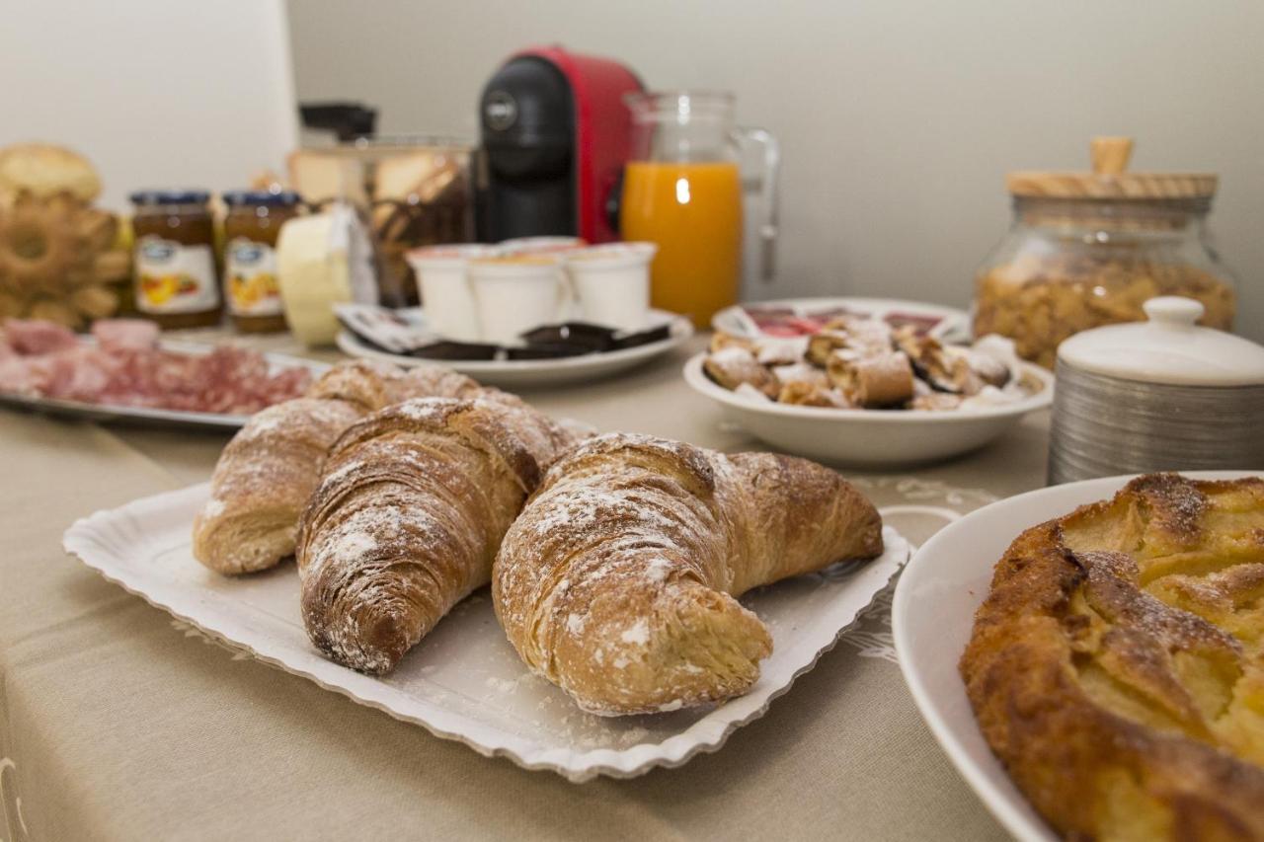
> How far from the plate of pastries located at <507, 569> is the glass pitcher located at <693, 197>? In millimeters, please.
Approx. 596 millimetres.
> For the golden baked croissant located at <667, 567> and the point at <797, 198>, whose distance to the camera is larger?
The point at <797, 198>.
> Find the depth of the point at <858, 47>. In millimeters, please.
Approx. 990 millimetres.
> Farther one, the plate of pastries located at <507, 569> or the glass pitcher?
The glass pitcher.
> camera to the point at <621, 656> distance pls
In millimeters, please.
Approx. 379 millimetres.
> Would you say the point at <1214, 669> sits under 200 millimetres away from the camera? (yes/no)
No.
